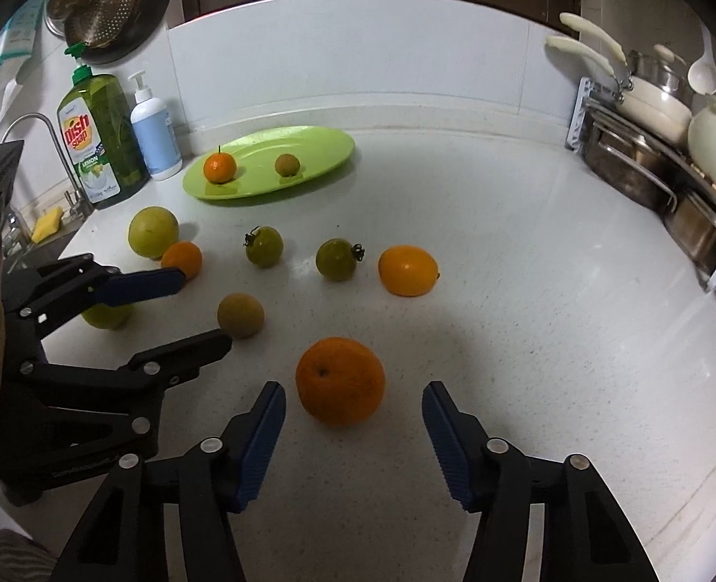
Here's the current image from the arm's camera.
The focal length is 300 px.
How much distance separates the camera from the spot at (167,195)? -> Around 33.5 centimetres.
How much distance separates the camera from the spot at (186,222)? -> Around 27.8 centimetres.
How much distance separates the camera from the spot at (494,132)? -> Around 44.9 centimetres.
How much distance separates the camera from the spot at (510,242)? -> Around 23.8 centimetres.
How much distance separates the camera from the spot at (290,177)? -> Around 31.1 centimetres.
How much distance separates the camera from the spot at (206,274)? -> Around 21.9 centimetres.
